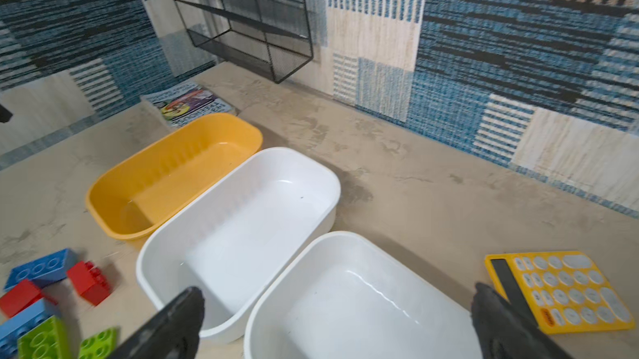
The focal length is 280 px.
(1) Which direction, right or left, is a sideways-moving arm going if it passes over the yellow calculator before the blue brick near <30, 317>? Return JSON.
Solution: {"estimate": "left"}
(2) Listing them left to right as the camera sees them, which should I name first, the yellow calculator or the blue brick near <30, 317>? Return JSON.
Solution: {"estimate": "the blue brick"}
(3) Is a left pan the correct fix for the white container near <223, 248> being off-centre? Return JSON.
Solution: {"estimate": "yes"}
